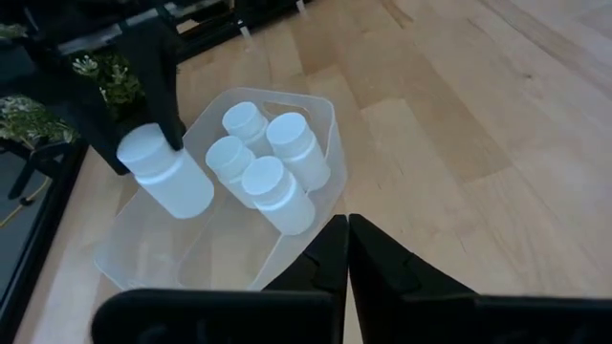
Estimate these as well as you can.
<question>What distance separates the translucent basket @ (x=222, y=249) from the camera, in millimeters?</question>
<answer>300 mm</answer>
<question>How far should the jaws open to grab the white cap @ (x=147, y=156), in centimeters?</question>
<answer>3.1 cm</answer>
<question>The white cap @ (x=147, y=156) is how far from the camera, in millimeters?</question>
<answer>202 mm</answer>
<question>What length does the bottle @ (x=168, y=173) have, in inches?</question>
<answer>3.0 in</answer>
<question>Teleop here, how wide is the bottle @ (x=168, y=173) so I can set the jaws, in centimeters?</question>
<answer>3.9 cm</answer>
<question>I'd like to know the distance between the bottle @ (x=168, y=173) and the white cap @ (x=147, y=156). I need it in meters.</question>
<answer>0.018 m</answer>
